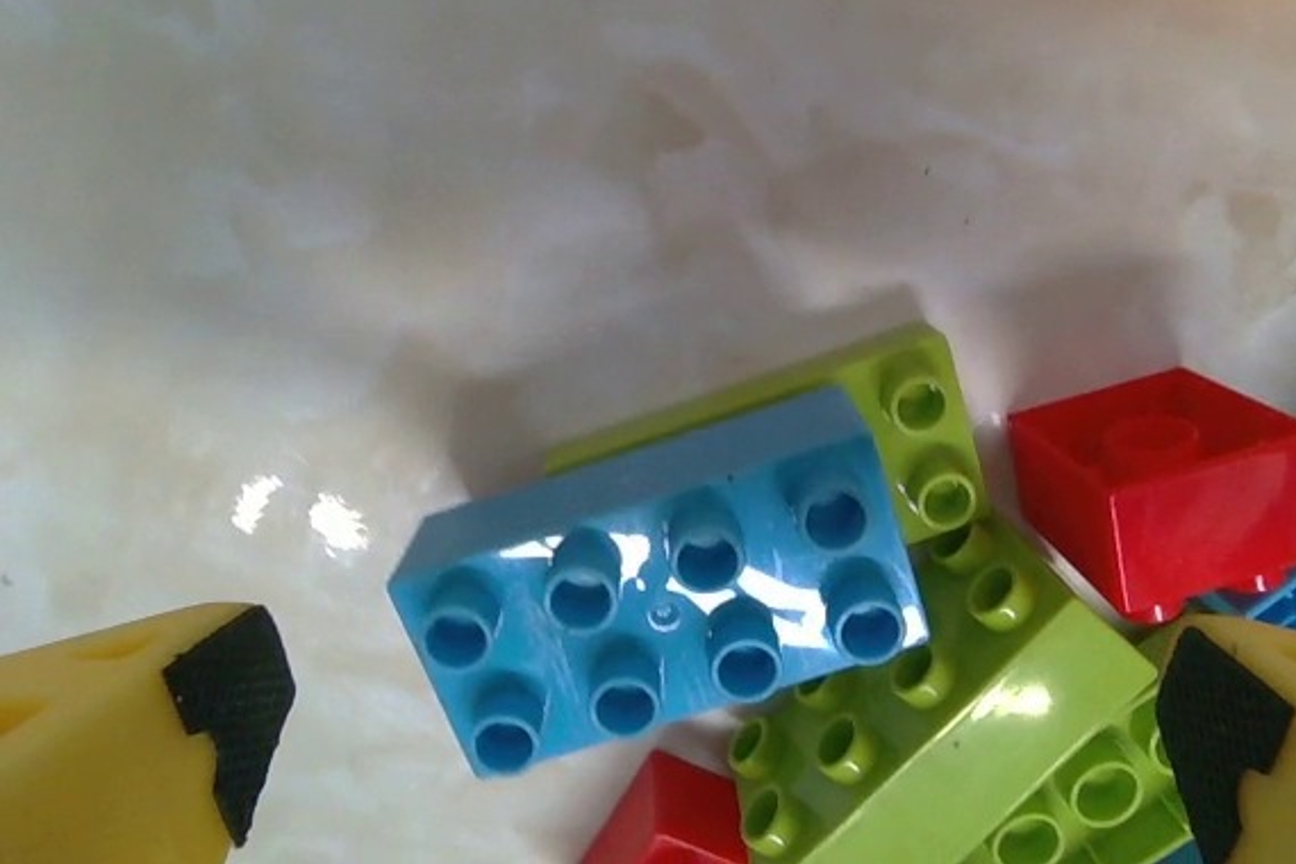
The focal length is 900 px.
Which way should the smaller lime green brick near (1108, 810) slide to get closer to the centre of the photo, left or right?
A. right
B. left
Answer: B.
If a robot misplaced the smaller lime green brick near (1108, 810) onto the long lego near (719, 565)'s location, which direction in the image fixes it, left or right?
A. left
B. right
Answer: B.
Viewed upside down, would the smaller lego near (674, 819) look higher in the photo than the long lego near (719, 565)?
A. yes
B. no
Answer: A.
